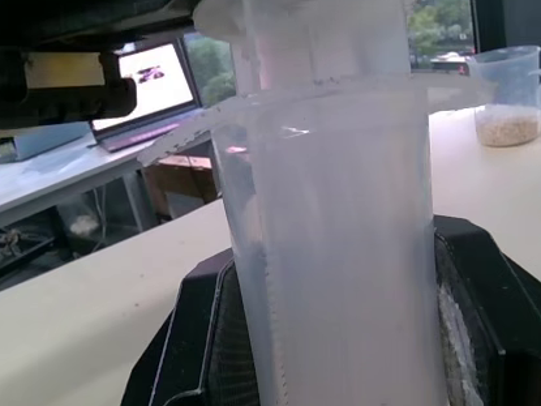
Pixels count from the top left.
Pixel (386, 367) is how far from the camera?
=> 0.075 m
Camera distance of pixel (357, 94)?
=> 0.071 m
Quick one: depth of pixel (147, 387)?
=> 0.063 m
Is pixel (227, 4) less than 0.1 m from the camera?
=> Yes
